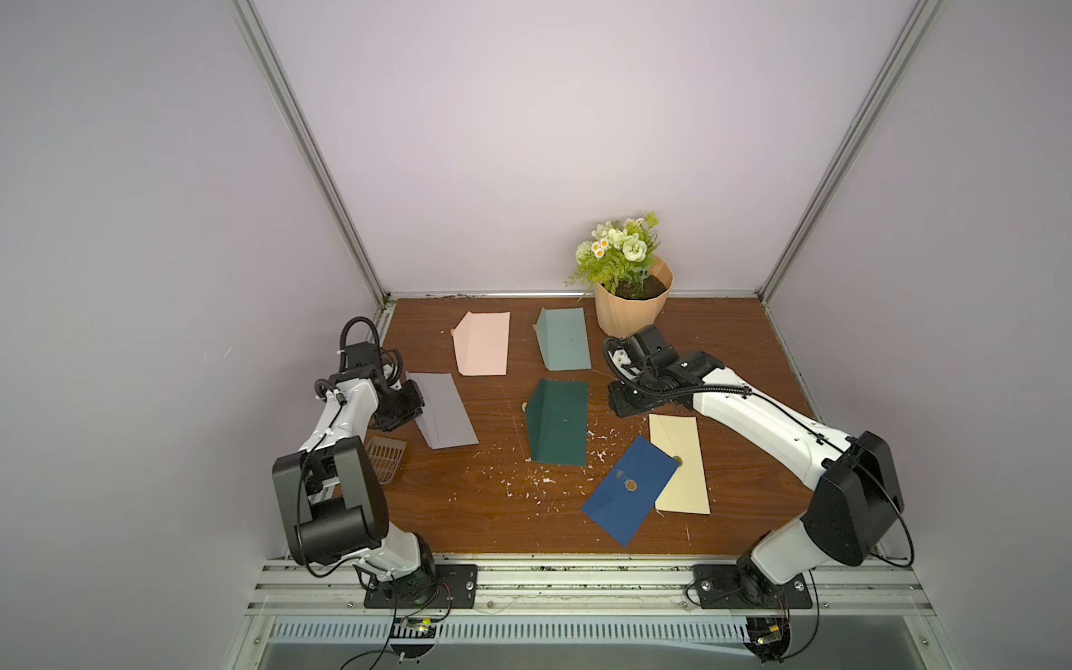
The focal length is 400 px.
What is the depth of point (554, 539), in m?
0.81
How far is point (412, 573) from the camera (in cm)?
64.2
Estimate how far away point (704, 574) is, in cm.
76.1
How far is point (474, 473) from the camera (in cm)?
89.2
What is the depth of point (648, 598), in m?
0.74
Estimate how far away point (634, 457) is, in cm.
91.2
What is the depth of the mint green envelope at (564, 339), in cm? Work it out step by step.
Endpoints: (539, 339), (588, 339)
True span ≈ 13.8 cm
Span in pixels = 588 - 539 = 49 px
Depth = focal length * true span / span in pixels = 400 * 13.8 / 49 = 112.7 cm
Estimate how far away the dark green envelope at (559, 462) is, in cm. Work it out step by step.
Endpoints: (531, 459), (587, 465)
True span ≈ 12.7 cm
Span in pixels = sqrt((587 - 531)^2 + (465 - 459)^2) = 56 px
Depth = focal length * true span / span in pixels = 400 * 12.7 / 56 = 90.7 cm
